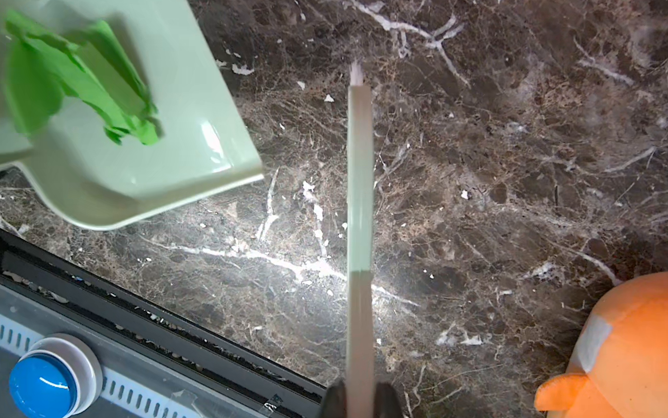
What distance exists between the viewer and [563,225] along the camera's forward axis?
11.77 inches

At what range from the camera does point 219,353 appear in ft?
1.259

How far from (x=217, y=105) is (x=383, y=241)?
0.195 meters

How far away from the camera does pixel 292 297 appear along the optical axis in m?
0.357

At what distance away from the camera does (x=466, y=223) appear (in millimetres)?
314

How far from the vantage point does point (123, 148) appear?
21.3 centimetres

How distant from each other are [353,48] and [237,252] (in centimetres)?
21.7

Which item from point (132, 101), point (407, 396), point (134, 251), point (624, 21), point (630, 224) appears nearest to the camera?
point (132, 101)

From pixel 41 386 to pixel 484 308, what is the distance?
1.501 feet

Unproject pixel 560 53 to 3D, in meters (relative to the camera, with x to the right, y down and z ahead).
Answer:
(0.192, -0.122, 0.278)

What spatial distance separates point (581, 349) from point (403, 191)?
0.193 metres

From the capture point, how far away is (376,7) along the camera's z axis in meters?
0.300

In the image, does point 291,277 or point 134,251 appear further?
point 134,251

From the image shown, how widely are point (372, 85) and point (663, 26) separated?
0.238 meters

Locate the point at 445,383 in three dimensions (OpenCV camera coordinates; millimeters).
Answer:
(113, 163, 341)

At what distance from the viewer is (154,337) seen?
1.291 ft

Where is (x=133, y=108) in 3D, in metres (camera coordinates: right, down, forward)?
(-0.108, -0.051, 0.196)

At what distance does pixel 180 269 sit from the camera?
1.228 ft

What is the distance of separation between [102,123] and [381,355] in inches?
11.54

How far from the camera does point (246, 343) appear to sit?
0.374 metres

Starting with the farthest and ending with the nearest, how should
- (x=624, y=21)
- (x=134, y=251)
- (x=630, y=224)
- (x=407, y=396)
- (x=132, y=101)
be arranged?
1. (x=134, y=251)
2. (x=407, y=396)
3. (x=630, y=224)
4. (x=624, y=21)
5. (x=132, y=101)

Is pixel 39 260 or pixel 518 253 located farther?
pixel 39 260

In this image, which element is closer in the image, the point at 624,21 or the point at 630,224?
the point at 624,21
